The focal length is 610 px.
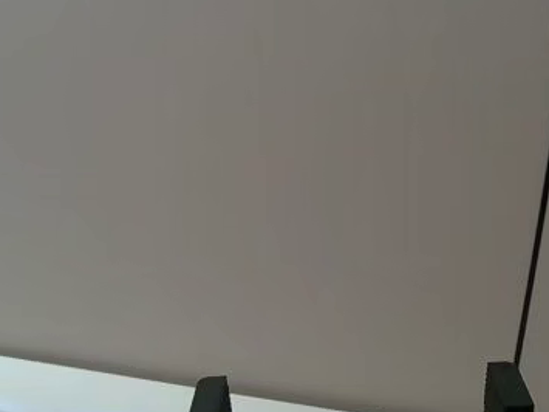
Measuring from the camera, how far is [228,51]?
1.203 feet

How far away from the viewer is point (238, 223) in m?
0.408

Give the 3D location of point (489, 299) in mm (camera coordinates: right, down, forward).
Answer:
(137, 60, 373)

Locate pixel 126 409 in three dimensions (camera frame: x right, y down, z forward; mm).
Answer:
(-105, 146, 443)

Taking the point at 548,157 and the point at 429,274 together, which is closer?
the point at 548,157

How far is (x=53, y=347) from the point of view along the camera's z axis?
499mm

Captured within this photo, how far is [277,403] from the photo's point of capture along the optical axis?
439 mm

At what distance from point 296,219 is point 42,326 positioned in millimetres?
236

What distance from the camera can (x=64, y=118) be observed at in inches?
16.47

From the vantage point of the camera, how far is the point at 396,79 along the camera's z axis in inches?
13.45

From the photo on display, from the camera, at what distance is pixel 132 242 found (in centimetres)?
44.0

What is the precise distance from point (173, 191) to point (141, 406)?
0.159 meters

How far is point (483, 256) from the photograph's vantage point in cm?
36.4

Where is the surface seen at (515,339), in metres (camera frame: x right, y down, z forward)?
(0.157, 0.087, 0.378)

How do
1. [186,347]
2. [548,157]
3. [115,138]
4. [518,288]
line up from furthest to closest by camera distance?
[186,347], [115,138], [518,288], [548,157]

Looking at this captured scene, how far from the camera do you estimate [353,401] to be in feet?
1.427

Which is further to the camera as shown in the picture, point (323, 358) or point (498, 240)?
point (323, 358)

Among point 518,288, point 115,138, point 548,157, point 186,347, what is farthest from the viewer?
point 186,347

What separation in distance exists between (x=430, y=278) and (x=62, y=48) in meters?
0.273

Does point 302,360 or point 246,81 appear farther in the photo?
point 302,360

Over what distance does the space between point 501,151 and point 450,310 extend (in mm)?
111

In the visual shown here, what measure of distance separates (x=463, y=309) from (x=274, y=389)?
157 mm

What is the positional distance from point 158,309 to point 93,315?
0.056 metres
